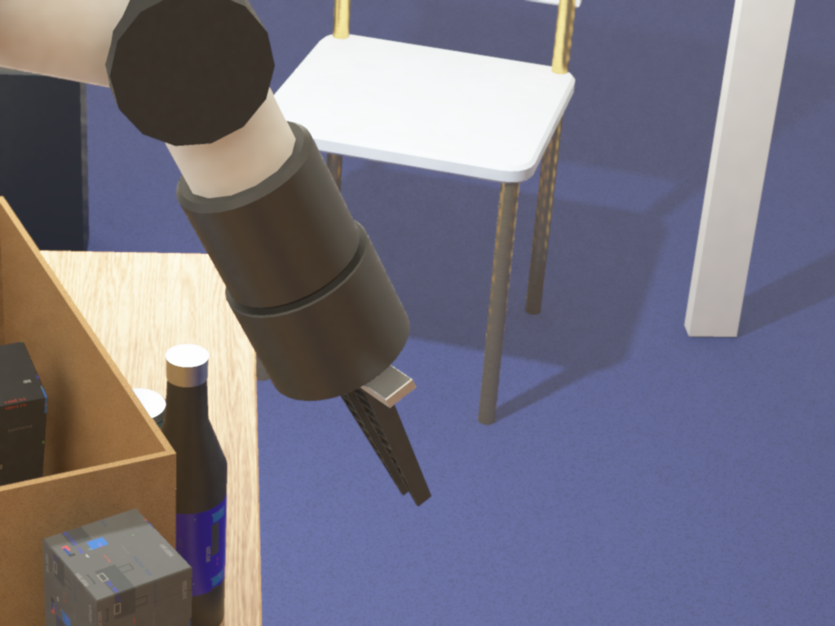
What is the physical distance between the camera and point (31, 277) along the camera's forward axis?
59.01 inches

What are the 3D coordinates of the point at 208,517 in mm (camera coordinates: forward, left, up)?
(1387, 152, -148)

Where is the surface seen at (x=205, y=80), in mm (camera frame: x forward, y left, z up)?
(823, 91, 100)

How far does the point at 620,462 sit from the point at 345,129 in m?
0.677

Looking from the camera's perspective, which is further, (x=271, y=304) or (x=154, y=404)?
(x=154, y=404)

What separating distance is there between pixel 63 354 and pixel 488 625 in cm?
129.6

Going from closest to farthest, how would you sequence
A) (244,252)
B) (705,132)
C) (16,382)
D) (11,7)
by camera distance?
(11,7) → (244,252) → (16,382) → (705,132)

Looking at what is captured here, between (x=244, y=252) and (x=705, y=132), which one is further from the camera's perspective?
(x=705, y=132)

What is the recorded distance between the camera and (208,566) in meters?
1.409

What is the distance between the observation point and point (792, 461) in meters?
3.036

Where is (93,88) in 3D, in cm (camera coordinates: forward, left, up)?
(412.5, 70.0, 48.6)

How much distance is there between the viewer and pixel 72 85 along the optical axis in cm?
322.5

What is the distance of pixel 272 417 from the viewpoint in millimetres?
3046

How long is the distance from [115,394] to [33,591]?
6.22 inches

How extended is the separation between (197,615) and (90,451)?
147 mm

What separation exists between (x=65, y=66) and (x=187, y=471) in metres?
0.589

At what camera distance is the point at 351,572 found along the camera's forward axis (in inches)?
106.74

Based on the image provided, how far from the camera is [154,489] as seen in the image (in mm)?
1260

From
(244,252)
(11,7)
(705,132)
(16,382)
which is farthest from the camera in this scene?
(705,132)

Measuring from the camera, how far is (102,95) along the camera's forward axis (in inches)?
161.18

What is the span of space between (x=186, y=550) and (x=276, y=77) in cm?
294.1

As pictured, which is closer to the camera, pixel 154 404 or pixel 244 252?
pixel 244 252

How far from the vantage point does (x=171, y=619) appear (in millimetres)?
1190
